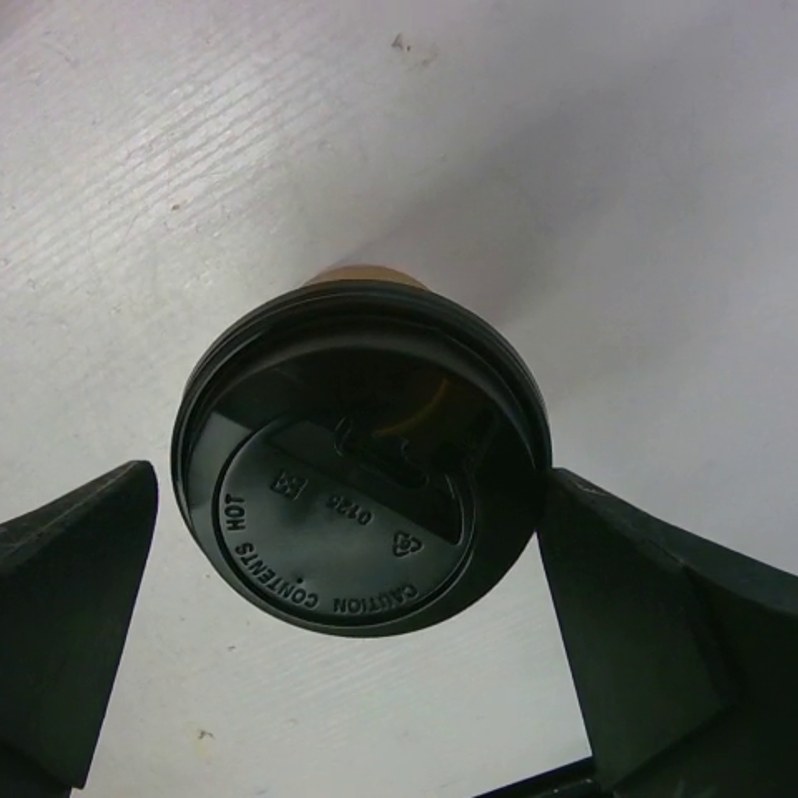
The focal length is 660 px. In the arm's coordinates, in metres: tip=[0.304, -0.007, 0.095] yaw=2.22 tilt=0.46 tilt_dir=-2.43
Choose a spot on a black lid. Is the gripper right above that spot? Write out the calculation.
Black lid: at (359, 458)
Where the gripper would land: (342, 479)
Error right in the image: about 0.004 m
Error up in the image: about 0.008 m
Image right, in the arm's axes = (cos(yaw), sin(yaw)) = (cos(2.22), sin(2.22)) = (-0.605, 0.797)
Image up, in the arm's axes = (-sin(yaw), cos(yaw)) = (-0.797, -0.605)
Move = error right * image right + error up * image up = 0.004 * (-0.605, 0.797) + 0.008 * (-0.797, -0.605) = (-0.009, -0.002) m
New position = tip + move = (0.304, -0.007) + (-0.009, -0.002) = (0.295, -0.009) m
Distance to move = sqrt((-0.009)^2 + (-0.002)^2) = 0.009 m
Lined up (within 0.02 m)? 0.009 < 0.02, so yes
